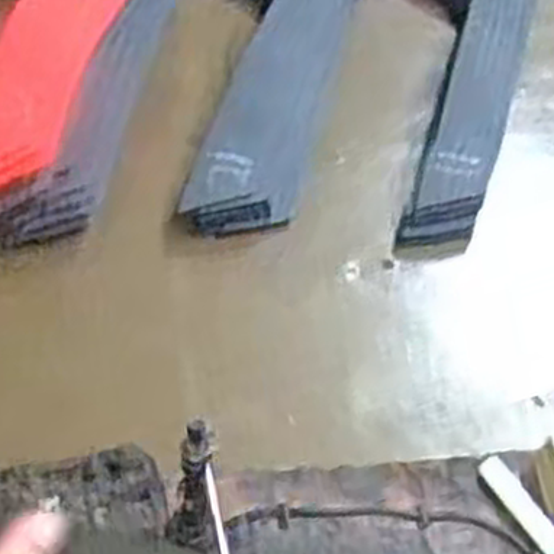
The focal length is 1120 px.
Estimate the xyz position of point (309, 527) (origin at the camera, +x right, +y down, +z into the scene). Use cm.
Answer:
(1.2, 9.3, 40.8)

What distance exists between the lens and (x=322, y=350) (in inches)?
20.27

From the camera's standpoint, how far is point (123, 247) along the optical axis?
1.780 feet

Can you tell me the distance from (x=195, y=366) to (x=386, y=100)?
200mm

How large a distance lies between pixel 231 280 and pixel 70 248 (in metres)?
0.078

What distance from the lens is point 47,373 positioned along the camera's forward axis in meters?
0.487

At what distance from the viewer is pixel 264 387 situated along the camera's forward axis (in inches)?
19.66

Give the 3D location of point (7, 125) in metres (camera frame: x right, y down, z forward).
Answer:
(-0.118, -0.065, 0.502)

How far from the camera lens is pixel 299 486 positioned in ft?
1.370

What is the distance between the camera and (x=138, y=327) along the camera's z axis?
0.514 meters

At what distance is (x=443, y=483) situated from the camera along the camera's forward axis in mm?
425

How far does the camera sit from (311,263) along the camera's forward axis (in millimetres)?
538

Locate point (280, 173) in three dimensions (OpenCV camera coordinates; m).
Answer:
(0.002, -0.049, 0.547)

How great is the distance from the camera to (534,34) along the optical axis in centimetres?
67.5

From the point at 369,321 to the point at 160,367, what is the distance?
0.100m

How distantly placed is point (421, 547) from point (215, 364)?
0.141 metres

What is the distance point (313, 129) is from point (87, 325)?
15.5 cm

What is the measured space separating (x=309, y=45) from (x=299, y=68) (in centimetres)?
2.0
